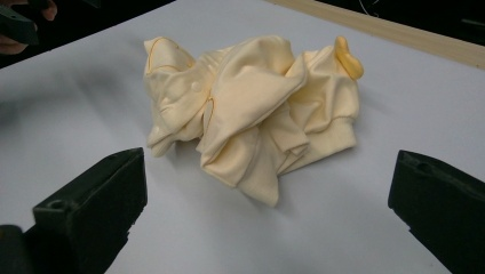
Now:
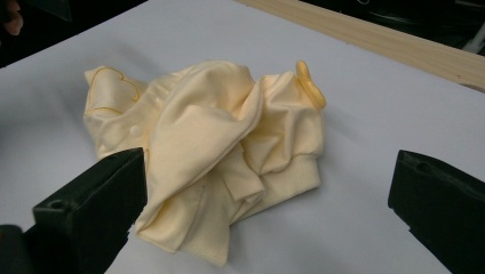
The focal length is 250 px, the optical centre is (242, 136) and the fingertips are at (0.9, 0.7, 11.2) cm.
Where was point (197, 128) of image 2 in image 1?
[255, 81]
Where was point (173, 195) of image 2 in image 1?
[236, 134]
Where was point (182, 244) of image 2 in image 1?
[241, 180]
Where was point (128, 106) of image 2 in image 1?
[187, 68]
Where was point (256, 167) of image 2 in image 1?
[300, 125]
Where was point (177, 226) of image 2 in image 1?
[238, 162]
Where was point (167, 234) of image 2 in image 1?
[229, 169]
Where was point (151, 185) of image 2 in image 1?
[216, 126]
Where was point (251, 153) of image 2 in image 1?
[295, 113]
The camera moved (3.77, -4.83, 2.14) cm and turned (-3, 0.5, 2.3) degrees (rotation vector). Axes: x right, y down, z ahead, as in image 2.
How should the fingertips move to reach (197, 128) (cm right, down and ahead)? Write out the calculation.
Match in image 1: (255, 81)
Lens distortion: small
Without the rotation = (255, 81) rotated by (3, -0.5, -2.3) degrees = (250, 67)
Parallax in y = 67 - 128 = -61 px
Pixels from centre = 67 - 136 = -69 px
Depth = (focal length · move down - pixels from centre · move ahead) / parallax = (250 · (-4.83) - (-69) · 2.14) / (-61) = (-1207.5 - (-147.66)) / (-61) = -1059.84 / (-61) = 17.4 cm
Right of the camera = (x - centre x) · depth / focal length = (197 - 242) · 17.4 / 250 = -3.1 cm
Down from the camera = (y - centre y) · depth / focal length = (128 - 136) · 17.4 / 250 = -0.6 cm
From the fingertips = (right, down, depth) - fingertips = (-3.1, -0.6, 17.4) - (0.9, 0.7, 11.2) = (-4.0, -1.3, 6.2) cm
Between the fingers? no
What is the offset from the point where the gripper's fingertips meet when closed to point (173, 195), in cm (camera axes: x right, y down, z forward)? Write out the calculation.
Match in image 1: (236, 134)
Lens distortion: small
Without the rotation = (236, 134) rotated by (3, -0.5, -2.3) degrees = (233, 121)
Parallax in y = 121 - 195 = -74 px
Pixels from centre = 121 - 136 = -15 px
Depth = (focal length · move down - pixels from centre · move ahead) / parallax = (250 · (-4.83) - (-15) · 2.14) / (-74) = (-1207.5 - (-32.1)) / (-74) = -1175.4 / (-74) = 15.9 cm
Right of the camera = (x - centre x) · depth / focal length = (173 - 242) · 15.9 / 250 = -4.4 cm
Down from the camera = (y - centre y) · depth / focal length = (195 - 136) · 15.9 / 250 = 3.8 cm
From the fingertips = (right, down, depth) - fingertips = (-4.4, 3.8, 15.9) - (0.9, 0.7, 11.2) = (-5.3, 3.1, 4.7) cm
Between the fingers? no
